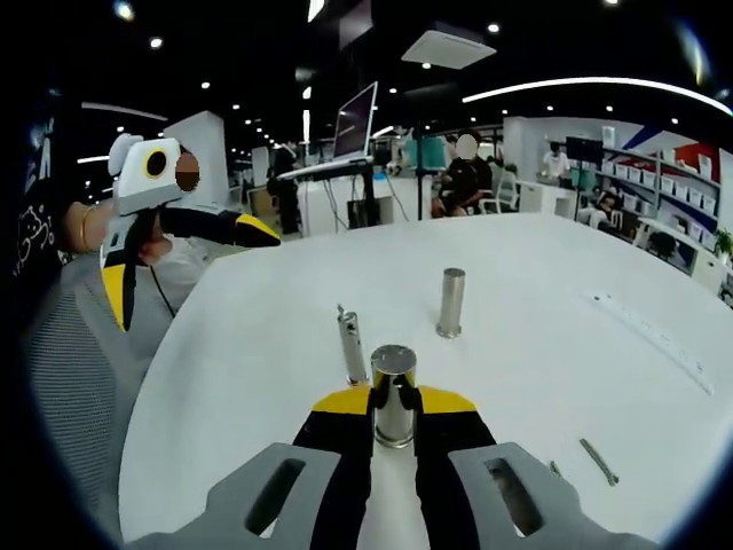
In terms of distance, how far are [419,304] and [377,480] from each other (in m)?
0.20

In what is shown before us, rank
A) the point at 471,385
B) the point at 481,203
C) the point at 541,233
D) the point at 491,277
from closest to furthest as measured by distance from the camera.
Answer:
1. the point at 471,385
2. the point at 491,277
3. the point at 541,233
4. the point at 481,203

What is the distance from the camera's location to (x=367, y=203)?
2.903ft

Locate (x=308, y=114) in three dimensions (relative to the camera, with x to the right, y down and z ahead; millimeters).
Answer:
(-1581, -3552, 4160)

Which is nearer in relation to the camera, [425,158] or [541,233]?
[541,233]

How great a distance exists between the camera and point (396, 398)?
0.10m

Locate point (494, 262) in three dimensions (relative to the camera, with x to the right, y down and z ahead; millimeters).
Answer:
(189, -28, 380)

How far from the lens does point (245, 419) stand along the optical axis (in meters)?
0.14

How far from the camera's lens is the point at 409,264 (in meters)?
0.39

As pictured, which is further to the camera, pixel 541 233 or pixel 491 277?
pixel 541 233

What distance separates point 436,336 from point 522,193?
3555 millimetres

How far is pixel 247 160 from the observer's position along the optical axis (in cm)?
409.0

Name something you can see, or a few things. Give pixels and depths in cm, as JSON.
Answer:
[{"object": "monitor", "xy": [356, 120], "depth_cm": 65.0}, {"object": "person", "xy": [464, 177], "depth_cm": 197.7}, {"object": "upright metal pin", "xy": [392, 391], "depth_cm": 10.0}]

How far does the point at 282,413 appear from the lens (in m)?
0.15

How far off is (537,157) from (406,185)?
436.1 cm

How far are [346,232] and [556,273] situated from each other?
1.518ft

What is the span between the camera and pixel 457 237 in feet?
1.67

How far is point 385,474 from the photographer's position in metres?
0.11
